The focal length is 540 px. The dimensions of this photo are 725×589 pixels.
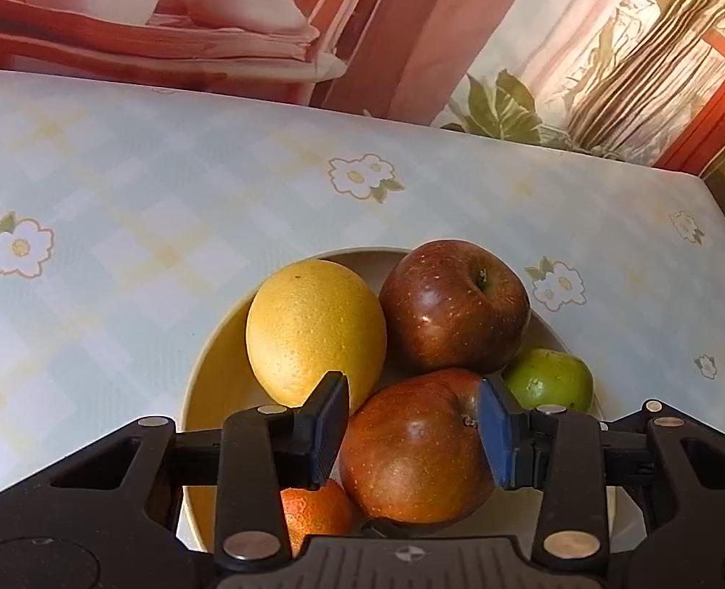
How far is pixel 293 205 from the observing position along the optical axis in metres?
0.272

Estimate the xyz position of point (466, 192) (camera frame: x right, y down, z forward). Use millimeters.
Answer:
(63, -62, 325)

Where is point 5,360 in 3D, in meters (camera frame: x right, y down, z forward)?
(-0.143, 0.029, 0.183)

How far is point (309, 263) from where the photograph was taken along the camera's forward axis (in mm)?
199

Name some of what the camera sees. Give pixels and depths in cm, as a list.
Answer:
- table [59,347]: 19.5 cm
- lemon [314,332]: 18.2 cm

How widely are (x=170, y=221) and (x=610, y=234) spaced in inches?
11.32

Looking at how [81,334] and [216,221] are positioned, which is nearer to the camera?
[81,334]

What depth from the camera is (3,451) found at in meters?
0.166

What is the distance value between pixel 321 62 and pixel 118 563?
0.394 meters

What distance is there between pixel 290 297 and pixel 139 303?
0.076 m

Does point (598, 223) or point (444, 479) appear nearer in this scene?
point (444, 479)

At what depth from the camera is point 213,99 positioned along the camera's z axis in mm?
294

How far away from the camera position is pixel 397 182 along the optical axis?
0.307 metres

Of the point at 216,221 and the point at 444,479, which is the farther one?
the point at 216,221

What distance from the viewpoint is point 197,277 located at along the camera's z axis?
23.3cm

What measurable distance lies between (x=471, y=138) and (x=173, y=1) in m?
0.228

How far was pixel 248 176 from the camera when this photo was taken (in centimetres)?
27.2

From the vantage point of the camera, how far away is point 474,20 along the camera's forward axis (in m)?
0.379
